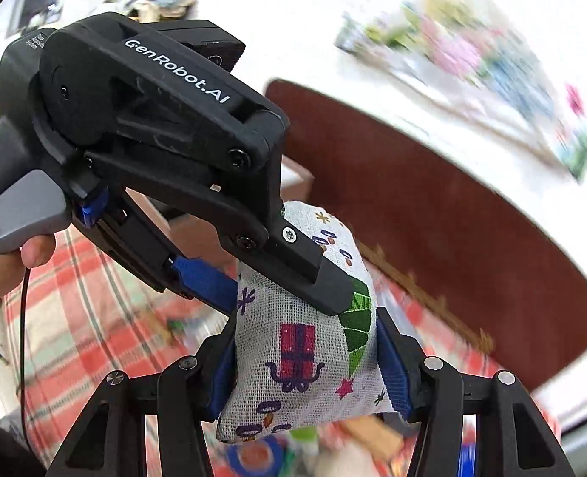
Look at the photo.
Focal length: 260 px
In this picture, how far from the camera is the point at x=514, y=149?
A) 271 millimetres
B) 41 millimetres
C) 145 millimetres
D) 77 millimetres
A
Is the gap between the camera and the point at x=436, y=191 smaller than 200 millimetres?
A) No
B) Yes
A
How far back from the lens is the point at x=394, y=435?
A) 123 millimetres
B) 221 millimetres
B
